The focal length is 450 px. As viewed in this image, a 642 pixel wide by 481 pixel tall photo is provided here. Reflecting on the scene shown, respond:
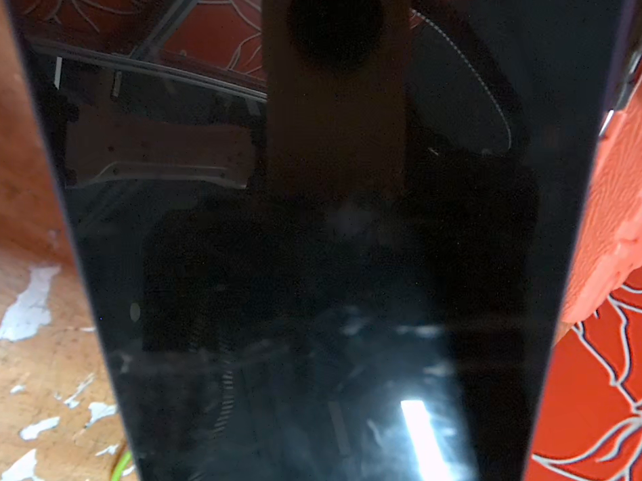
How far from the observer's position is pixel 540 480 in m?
0.64

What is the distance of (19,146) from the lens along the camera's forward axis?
8.2cm

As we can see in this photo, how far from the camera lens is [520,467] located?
7.6cm

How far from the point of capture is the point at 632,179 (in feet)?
0.56

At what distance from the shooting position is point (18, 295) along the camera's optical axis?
96mm

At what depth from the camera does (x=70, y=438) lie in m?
0.13

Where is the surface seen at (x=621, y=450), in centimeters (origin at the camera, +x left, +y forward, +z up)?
(-41.8, 62.0, -27.4)

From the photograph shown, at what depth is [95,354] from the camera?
0.12 metres

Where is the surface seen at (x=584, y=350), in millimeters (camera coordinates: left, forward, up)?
(-407, 693, -159)

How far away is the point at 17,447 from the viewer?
4.60 inches

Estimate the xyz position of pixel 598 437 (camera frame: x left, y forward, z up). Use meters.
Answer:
(-0.397, 0.637, -0.264)

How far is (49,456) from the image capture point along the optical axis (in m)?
0.13
